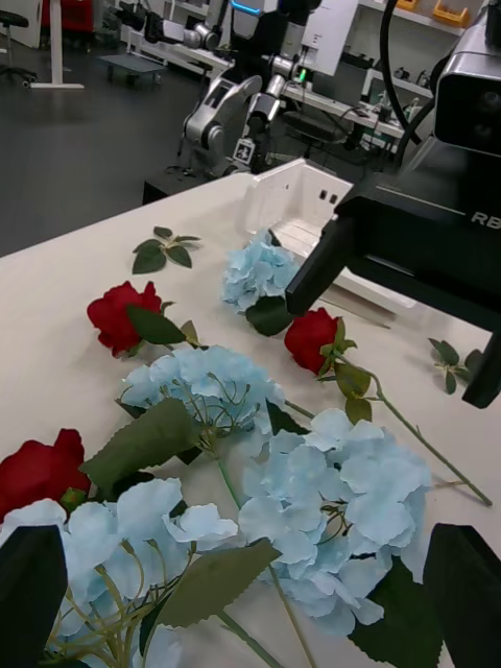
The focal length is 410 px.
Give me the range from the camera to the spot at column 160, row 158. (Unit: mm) 3117
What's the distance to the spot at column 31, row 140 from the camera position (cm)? 278.7
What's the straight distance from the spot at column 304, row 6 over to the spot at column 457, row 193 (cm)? 211.1
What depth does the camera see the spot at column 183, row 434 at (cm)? 35.7
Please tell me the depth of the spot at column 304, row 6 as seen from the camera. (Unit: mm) 1787
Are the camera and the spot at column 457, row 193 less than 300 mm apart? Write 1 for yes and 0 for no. 1
